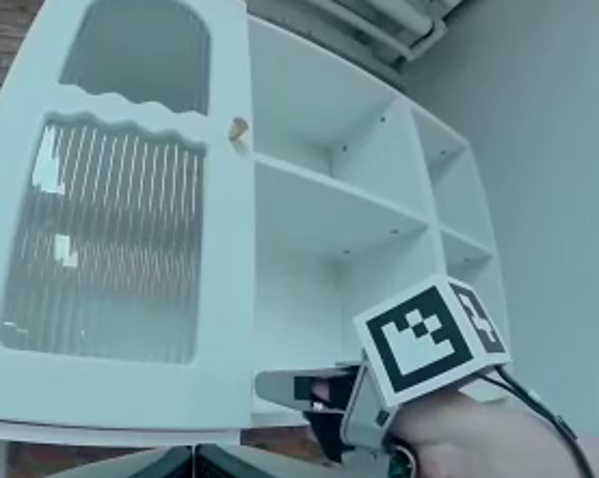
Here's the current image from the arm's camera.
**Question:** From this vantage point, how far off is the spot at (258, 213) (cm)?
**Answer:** 55.5 cm

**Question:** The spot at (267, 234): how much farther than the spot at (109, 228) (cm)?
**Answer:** 36.5 cm

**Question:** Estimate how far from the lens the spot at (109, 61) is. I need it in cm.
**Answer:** 33.4 cm

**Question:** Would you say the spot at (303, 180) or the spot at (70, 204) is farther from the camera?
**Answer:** The spot at (303, 180)

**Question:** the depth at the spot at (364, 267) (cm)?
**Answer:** 73.9 cm

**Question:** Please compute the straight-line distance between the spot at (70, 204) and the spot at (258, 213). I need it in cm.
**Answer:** 33.1 cm

